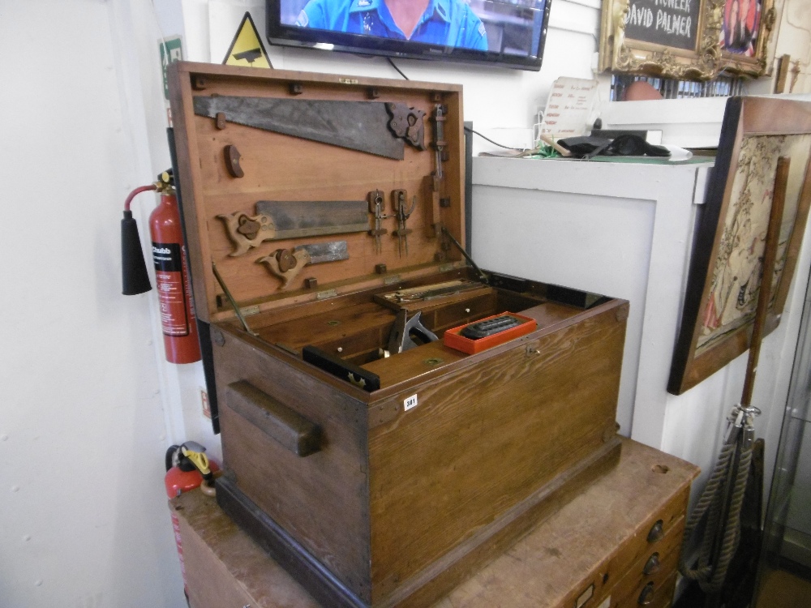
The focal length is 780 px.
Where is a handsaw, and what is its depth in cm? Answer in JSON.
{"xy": [312, 121], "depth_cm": 229.7}
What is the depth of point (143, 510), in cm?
277.1
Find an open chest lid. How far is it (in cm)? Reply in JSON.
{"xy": [312, 183], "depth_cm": 235.5}
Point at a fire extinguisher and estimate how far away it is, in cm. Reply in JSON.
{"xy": [165, 269], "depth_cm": 233.5}
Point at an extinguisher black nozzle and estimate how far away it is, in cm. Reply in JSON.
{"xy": [132, 259], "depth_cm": 233.3}
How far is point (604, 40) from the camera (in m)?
3.582
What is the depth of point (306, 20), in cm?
241.4
